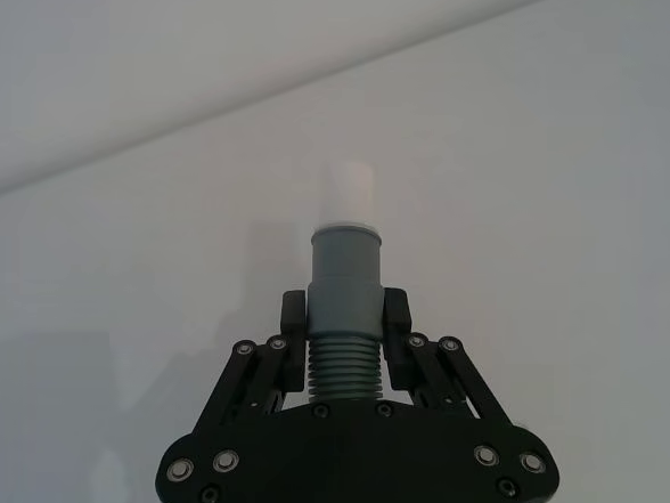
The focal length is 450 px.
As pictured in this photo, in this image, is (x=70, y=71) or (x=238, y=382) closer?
(x=238, y=382)

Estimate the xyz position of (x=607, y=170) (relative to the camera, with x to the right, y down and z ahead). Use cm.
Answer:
(15.5, -4.6, 25.6)

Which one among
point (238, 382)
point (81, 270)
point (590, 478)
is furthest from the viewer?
point (81, 270)

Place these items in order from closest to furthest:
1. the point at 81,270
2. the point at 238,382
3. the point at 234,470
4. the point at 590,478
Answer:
the point at 234,470 < the point at 238,382 < the point at 590,478 < the point at 81,270

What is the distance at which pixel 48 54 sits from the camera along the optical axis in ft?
0.764

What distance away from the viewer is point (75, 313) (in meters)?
0.252

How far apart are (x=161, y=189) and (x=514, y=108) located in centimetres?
22.7

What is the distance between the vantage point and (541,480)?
97 millimetres

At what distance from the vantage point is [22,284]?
0.855ft

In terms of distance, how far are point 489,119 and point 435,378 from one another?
0.641 feet

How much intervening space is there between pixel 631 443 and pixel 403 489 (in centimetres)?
15.8

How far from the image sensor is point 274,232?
265 mm

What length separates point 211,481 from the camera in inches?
3.79

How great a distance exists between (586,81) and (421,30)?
11.0 cm

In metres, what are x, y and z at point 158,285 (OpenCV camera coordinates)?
(-0.103, 0.020, 0.259)

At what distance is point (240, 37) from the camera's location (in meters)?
0.271

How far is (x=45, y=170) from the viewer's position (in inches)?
11.48

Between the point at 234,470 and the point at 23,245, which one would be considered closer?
the point at 234,470

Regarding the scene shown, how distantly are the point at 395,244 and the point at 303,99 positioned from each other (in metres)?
0.119

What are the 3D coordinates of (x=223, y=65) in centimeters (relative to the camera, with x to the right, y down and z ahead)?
(-7.0, -11.7, 28.2)

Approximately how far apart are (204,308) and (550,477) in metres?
0.195

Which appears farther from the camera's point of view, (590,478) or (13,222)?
(13,222)

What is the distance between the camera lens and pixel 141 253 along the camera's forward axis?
268 millimetres
